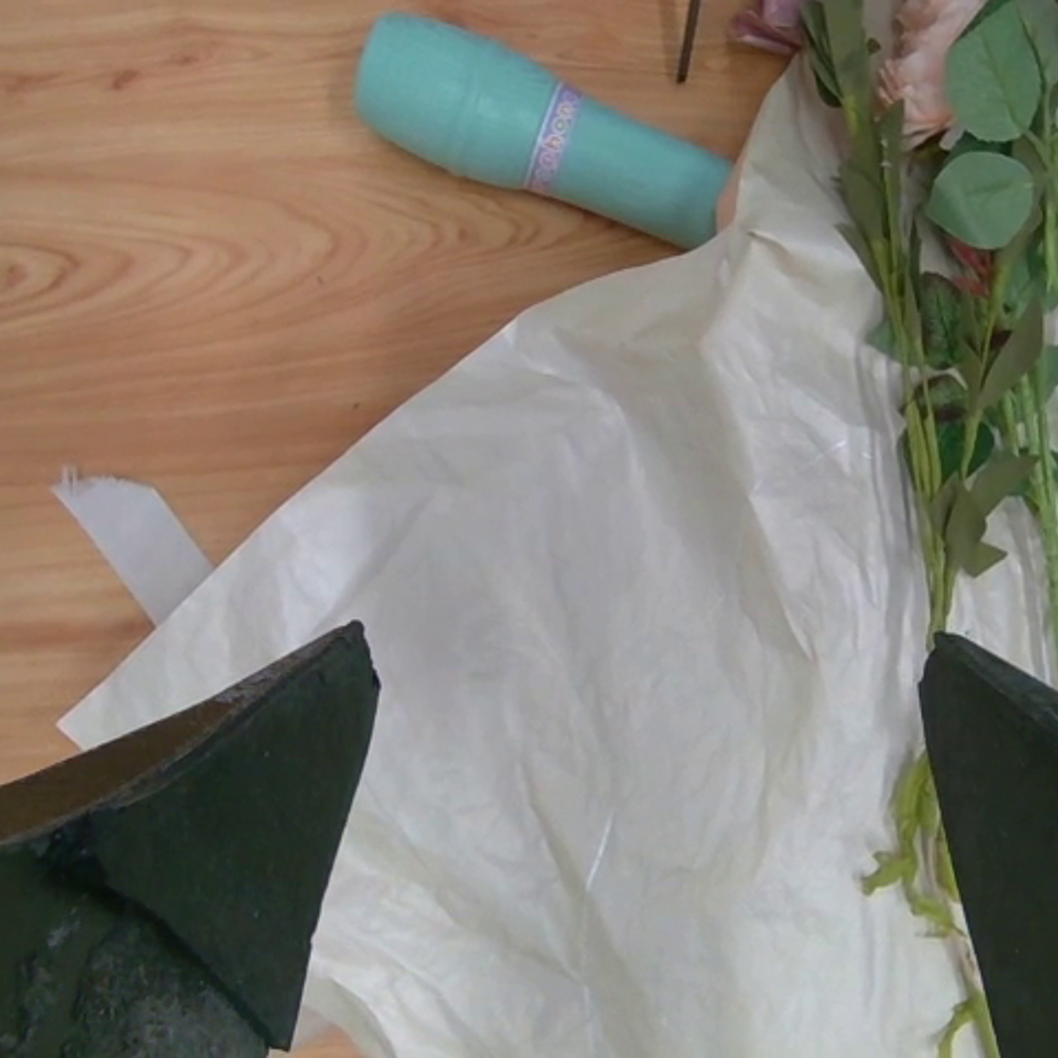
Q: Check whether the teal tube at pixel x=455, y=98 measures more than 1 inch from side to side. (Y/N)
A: Y
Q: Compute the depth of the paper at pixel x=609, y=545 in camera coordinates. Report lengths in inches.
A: 11.6 inches
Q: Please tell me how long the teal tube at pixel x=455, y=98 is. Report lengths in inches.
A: 4.8 inches
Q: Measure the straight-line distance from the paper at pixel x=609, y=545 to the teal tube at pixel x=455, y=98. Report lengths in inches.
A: 6.0 inches
